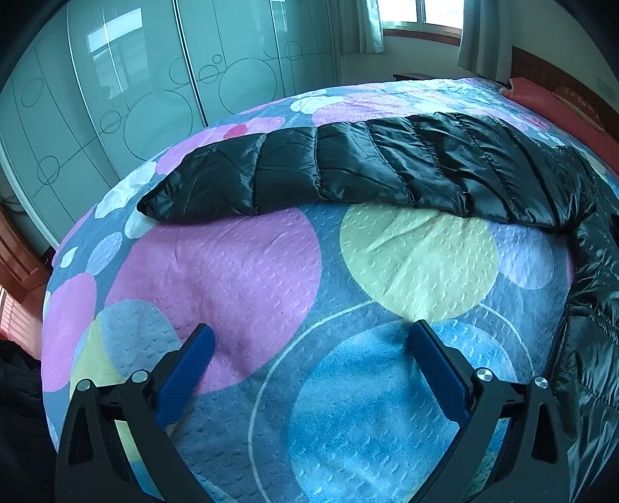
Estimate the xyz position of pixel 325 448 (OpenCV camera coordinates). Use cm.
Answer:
(0.5, 7.5, 7.1)

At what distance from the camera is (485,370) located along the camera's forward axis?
0.06 meters

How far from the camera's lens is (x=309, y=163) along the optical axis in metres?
0.15

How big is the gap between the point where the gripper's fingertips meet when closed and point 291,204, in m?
0.07

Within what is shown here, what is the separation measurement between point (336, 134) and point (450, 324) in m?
0.17

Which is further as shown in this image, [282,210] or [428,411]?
[282,210]

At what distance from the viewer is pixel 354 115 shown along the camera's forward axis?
25.9 cm

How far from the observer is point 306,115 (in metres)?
0.27

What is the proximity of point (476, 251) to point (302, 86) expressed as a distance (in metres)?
2.25

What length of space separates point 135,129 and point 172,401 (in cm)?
179.2

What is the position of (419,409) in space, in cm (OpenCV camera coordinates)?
(4.5, 6.3, 7.8)

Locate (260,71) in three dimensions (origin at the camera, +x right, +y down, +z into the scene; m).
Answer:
(-0.410, -1.479, 1.392)

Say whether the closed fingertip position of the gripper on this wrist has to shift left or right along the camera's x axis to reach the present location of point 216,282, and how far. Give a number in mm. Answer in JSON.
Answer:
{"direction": "left", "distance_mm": 52}

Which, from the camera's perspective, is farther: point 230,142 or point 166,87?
point 166,87

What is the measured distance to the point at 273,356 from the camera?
9.7 cm

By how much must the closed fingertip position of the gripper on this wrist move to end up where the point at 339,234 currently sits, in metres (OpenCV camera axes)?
(0.016, -0.049, 0.006)

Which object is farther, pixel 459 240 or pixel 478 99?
pixel 478 99

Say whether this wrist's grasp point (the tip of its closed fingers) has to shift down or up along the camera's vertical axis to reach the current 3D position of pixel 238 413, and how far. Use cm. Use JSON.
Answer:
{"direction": "down", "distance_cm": 3.0}

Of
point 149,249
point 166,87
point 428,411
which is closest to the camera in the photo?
point 428,411

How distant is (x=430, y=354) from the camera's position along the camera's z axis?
0.265ft

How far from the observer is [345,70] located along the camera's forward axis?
1764mm

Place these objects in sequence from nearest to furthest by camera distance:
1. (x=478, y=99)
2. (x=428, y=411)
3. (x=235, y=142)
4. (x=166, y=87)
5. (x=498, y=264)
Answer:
(x=428, y=411), (x=498, y=264), (x=235, y=142), (x=478, y=99), (x=166, y=87)

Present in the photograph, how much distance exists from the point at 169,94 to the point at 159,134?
0.979 feet

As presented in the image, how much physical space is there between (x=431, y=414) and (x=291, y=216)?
0.14 m

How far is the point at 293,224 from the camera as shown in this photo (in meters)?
0.14

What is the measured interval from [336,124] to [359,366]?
200mm

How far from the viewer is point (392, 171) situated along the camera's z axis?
14.2cm
